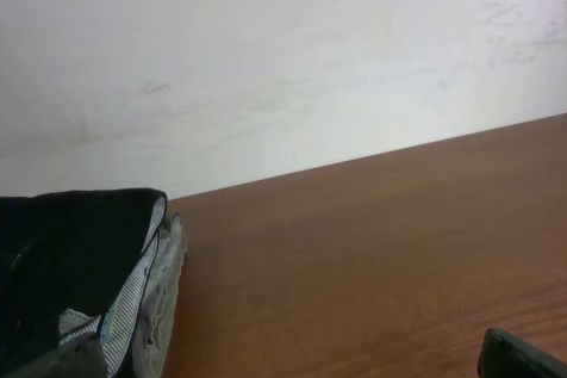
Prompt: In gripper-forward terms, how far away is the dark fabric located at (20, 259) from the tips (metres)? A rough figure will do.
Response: Roughly 0.20 m

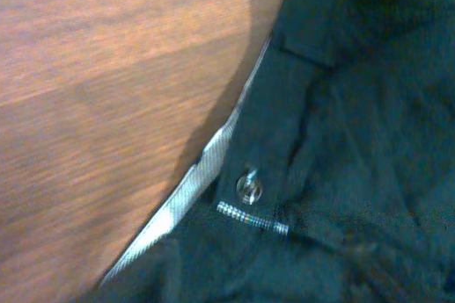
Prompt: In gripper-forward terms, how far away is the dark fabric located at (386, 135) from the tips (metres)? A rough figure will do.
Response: Roughly 0.12 m

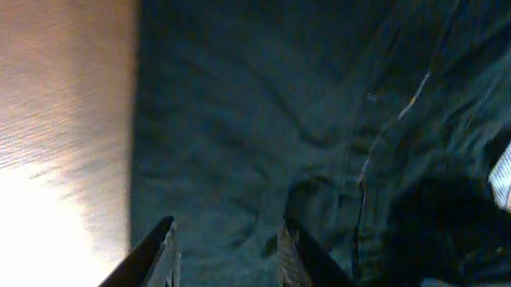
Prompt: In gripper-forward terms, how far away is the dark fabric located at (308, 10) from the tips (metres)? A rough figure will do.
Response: Roughly 0.11 m

